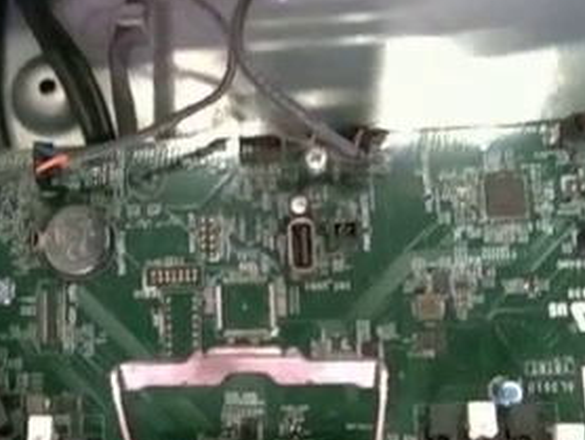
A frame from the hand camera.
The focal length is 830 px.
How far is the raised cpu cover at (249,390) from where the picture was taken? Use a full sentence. The estimated depth of the raised cpu cover at (249,390) from the camera is 9 in.
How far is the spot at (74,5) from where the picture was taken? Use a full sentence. The estimated depth of the spot at (74,5) from the camera is 11 in.
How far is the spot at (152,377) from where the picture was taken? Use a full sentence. The estimated depth of the spot at (152,377) from the camera is 7 in.
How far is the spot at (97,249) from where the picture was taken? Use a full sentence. The estimated depth of the spot at (97,249) from the camera is 9 in.
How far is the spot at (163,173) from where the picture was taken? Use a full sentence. The estimated depth of the spot at (163,173) from the camera is 10 in.
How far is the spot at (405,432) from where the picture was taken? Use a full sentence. The estimated depth of the spot at (405,432) from the camera is 9 in.
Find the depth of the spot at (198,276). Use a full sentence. The scene depth at the spot at (198,276) is 9 in.
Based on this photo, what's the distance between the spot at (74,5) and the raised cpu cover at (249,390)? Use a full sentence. As the crow flies, the spot at (74,5) to the raised cpu cover at (249,390) is 6 in.
